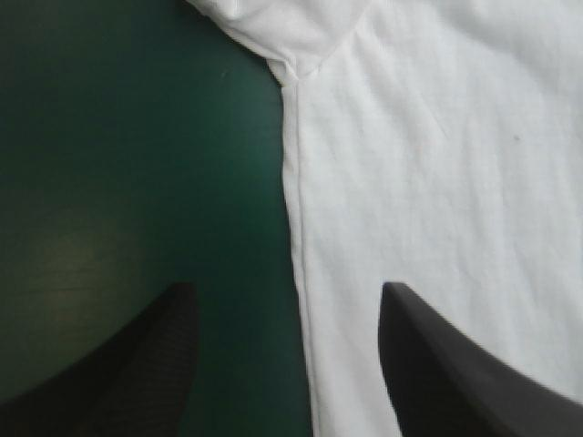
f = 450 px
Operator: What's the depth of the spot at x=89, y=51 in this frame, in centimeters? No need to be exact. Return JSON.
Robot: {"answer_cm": 19}
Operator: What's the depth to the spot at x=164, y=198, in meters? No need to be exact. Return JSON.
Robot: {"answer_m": 0.19}
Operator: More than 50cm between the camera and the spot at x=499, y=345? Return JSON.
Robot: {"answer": false}
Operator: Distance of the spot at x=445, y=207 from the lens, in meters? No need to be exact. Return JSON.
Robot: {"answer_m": 0.19}
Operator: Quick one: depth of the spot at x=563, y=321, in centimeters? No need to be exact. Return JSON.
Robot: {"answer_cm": 19}
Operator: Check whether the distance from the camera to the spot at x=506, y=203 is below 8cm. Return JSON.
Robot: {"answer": false}
